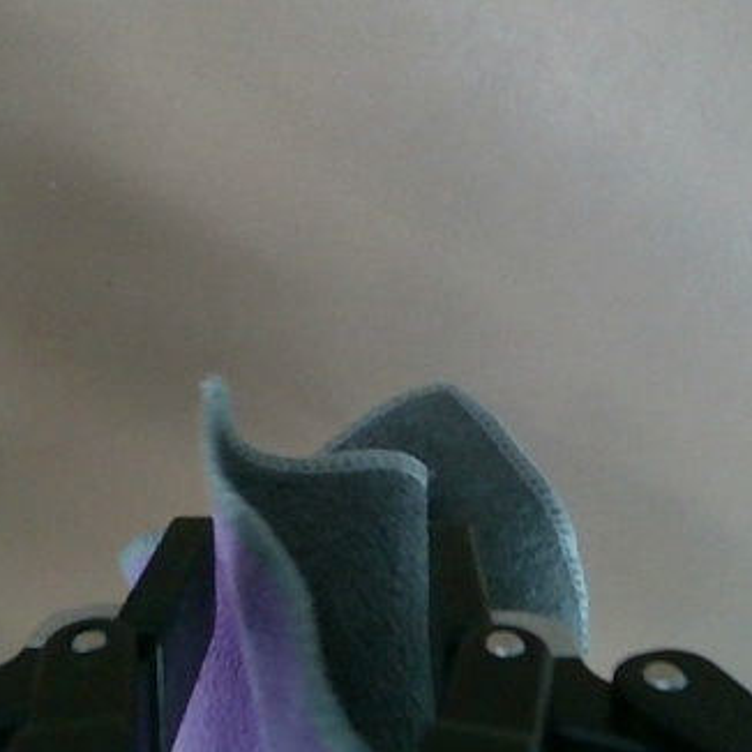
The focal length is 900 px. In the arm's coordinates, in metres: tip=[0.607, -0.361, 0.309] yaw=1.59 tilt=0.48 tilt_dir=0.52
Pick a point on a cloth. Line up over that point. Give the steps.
Cloth: pixel (324, 626)
Spot straight below the gripper: (320, 603)
Error right in the image ≈ -0.002 m
Error up in the image ≈ 0.008 m (measured parallel to the ground, though from here the point appears below the landing spot)
Image right, in the arm's axes = (cos(yaw), sin(yaw)) = (cos(1.59), sin(1.59)) = (-0.019, 1.000)
Image up, in the arm's axes = (-sin(yaw), cos(yaw)) = (-1.000, -0.019)
Move = error right · image right + error up · image up = -0.002 · (-0.019, 1.000) + 0.008 · (-1.000, -0.019) = (-0.008, -0.002) m
Target = tip + move = (0.607, -0.361) + (-0.008, -0.002) = (0.599, -0.363) m
Length of the move = √((-0.008)² + (-0.002)²) = 0.008 m
Lined up to begin with (within 0.02 m)? 0.008 < 0.02, so yes
